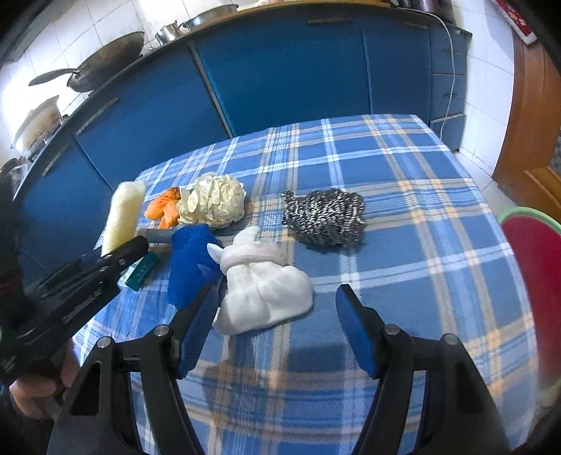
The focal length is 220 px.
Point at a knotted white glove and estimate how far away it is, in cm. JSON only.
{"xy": [267, 291], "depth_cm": 12.2}
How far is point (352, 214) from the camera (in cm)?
13.8
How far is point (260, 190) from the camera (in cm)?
23.3
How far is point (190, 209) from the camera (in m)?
0.182
